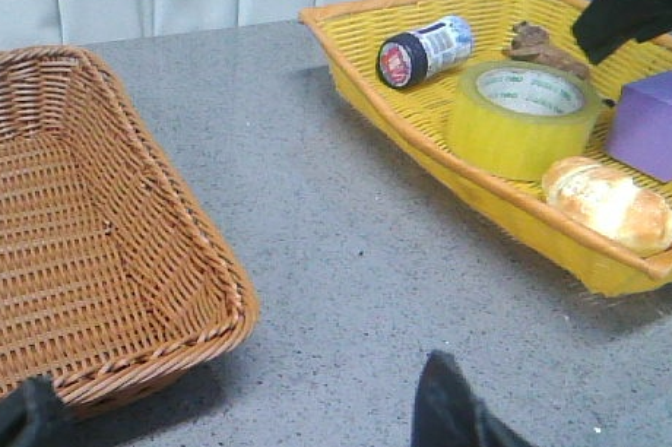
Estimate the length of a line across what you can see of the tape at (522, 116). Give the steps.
Actual span ≈ 10.2 cm
Edges: (453, 100), (586, 140)
Apparent span = √((586 − 453)² + (140 − 100)²) = 139 px
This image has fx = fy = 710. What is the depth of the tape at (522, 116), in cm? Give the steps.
Distance = focal length × actual span ÷ apparent span = 710 × 10.2 ÷ 139 = 52.1 cm
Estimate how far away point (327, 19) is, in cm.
62.8
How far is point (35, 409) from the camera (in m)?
0.098
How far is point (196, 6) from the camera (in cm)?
74.6
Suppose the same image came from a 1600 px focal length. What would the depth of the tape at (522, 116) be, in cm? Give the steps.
Distance = focal length × actual span ÷ apparent span = 1600 × 10.2 ÷ 139 = 117.4 cm
